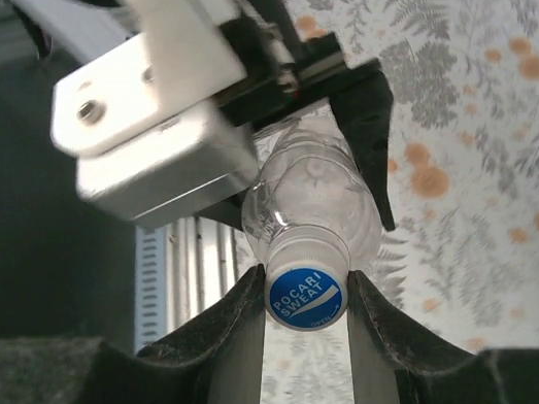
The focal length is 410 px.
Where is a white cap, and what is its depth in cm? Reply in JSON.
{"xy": [307, 265], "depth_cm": 13.4}
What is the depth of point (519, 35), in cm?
56.5
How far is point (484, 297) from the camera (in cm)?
45.3
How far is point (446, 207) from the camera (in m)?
0.494
